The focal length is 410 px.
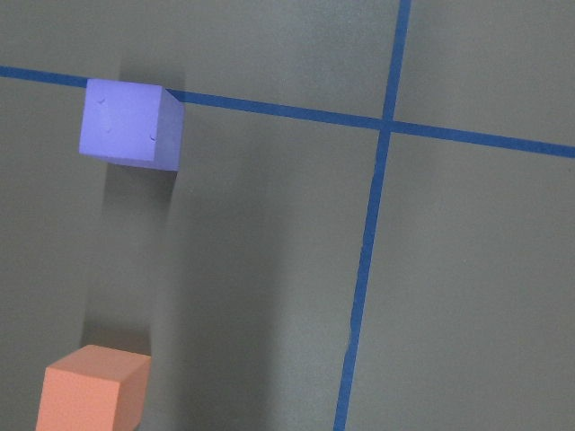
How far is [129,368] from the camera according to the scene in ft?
1.130

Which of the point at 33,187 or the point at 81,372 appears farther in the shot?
the point at 33,187

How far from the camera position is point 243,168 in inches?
14.93

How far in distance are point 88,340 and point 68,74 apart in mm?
249

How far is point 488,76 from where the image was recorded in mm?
370

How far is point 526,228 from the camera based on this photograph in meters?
0.365

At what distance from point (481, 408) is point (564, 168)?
8.83 inches

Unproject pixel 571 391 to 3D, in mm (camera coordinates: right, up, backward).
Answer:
(249, -156, -360)

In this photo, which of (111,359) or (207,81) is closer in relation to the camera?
(111,359)

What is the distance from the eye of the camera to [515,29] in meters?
0.370

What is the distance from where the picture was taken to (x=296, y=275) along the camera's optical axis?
37.4 cm

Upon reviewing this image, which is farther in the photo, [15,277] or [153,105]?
[15,277]

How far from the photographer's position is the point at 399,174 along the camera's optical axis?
37.2 cm

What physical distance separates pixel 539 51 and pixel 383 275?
0.800ft

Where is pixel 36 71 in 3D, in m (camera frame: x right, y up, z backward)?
(-0.238, 0.135, -0.391)

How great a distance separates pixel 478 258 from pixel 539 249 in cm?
5.4

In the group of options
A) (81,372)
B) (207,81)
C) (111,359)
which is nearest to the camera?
(81,372)

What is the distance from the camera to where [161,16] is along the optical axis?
0.386 meters

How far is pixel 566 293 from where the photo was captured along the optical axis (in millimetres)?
362

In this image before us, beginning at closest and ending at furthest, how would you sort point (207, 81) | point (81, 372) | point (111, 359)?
1. point (81, 372)
2. point (111, 359)
3. point (207, 81)

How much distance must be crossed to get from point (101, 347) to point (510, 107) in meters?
0.427

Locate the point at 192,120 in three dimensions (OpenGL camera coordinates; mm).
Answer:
(-88, 86, -383)

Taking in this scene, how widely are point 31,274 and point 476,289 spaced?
406 mm
